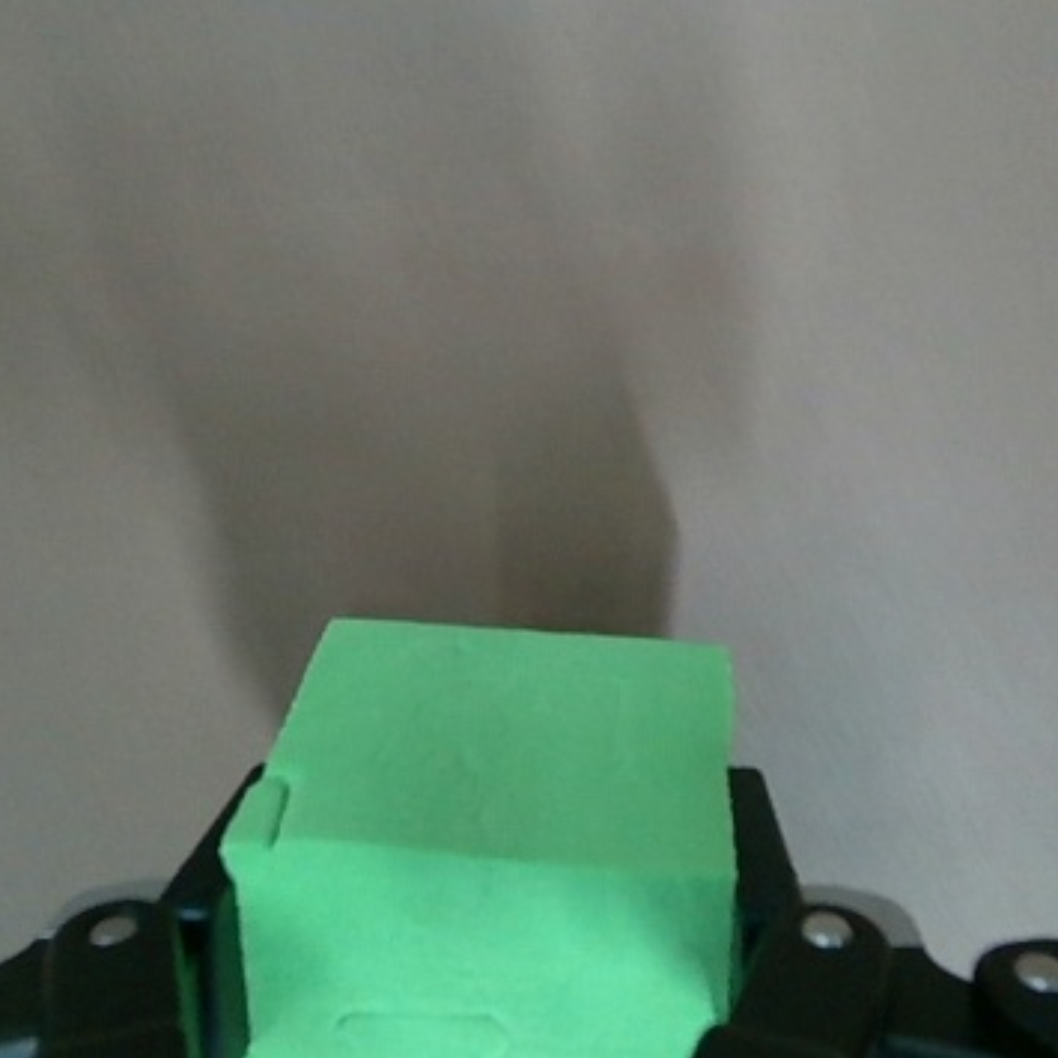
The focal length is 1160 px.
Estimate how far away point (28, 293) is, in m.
0.187
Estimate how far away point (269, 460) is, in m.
0.195
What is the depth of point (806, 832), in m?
0.214
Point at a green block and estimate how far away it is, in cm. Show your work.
Position in the image: (478, 850)
Endpoints: (230, 876), (734, 876)
Apparent span = 734 - 230 = 504 px
True span ≈ 5.5 cm
Depth = focal length × true span / apparent span = 1160 × 5.5 / 504 = 12.7 cm
